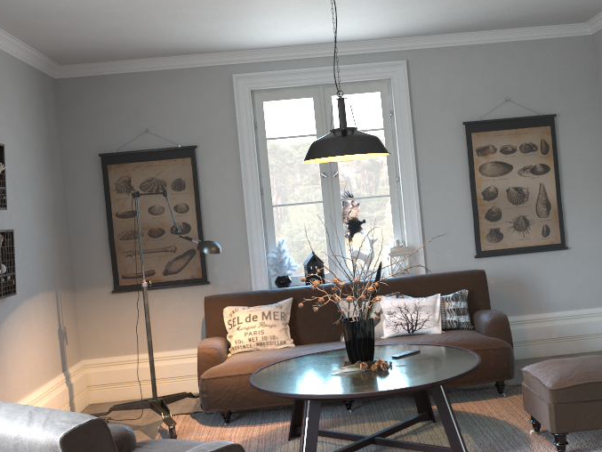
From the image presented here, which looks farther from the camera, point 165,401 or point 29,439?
point 165,401

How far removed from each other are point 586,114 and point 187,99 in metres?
3.33

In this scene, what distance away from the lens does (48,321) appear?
19.1ft

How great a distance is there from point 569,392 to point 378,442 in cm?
110

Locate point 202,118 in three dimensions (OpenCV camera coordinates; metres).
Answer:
(-0.81, -0.88, 6.51)

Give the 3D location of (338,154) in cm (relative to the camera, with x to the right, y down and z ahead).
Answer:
(20, -38, 419)

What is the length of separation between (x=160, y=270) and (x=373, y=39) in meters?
2.56

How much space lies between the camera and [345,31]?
19.8 feet

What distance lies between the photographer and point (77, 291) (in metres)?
6.54

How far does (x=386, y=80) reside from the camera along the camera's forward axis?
656cm

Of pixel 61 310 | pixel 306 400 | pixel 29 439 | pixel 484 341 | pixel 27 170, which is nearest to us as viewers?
pixel 29 439

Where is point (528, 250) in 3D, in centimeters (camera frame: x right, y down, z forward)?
(190, 20, 649)

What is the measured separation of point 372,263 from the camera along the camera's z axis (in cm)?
657

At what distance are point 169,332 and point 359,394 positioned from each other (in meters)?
3.06

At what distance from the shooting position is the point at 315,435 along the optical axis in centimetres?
403

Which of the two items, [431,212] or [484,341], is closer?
[484,341]

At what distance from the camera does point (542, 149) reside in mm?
6467

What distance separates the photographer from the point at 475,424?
15.5 ft

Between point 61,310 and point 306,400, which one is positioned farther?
point 61,310

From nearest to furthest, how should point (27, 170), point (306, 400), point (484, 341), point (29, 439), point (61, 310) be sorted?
point (29, 439) → point (306, 400) → point (484, 341) → point (27, 170) → point (61, 310)

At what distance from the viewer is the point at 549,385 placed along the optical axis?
3.95m

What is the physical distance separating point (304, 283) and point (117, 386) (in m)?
1.72

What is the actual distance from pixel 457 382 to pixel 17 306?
9.60 ft
